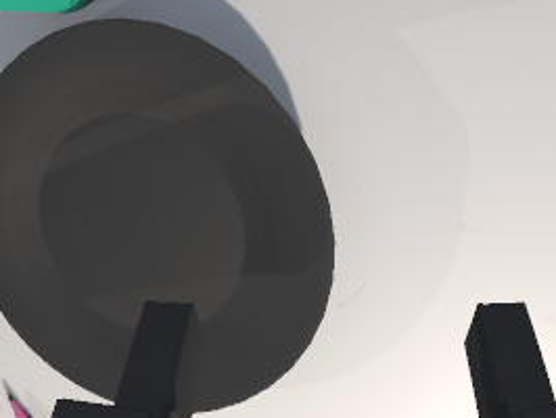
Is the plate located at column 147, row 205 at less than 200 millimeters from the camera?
no
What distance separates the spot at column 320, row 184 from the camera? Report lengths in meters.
0.229 meters, roughly.
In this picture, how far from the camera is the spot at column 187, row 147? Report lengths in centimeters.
It's roughly 25.6 centimeters from the lens.
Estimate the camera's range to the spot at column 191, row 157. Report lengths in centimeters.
It's 25.7 centimeters away.
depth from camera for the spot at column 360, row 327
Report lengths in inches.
It's about 10.9 inches away.
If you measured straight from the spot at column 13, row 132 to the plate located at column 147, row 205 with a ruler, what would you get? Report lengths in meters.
It's about 0.094 meters.
